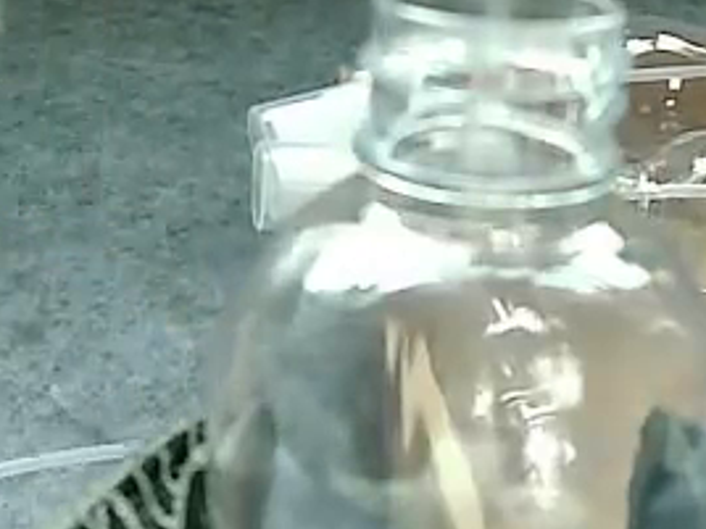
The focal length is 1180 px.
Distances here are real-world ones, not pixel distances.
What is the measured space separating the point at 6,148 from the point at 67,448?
4.32 inches

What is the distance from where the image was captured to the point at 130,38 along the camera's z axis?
380 millimetres

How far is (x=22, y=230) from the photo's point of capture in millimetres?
315

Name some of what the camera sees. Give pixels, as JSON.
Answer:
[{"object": "upright clear bottle", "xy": [457, 367]}]

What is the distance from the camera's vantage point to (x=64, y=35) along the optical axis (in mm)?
379

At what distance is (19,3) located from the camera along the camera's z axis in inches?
15.44

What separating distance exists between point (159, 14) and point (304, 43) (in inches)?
1.96

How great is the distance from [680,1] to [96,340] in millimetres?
236

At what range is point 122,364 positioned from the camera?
0.28 meters

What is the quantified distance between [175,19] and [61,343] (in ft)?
0.47

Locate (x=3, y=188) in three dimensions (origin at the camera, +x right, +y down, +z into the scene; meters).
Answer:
(-0.094, -0.021, 0.326)

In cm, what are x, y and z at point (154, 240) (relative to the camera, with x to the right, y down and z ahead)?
(-5.2, -0.6, 31.3)

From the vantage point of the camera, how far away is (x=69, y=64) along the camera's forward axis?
36.8cm

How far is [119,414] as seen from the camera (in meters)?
0.27

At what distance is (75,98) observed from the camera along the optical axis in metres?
0.36
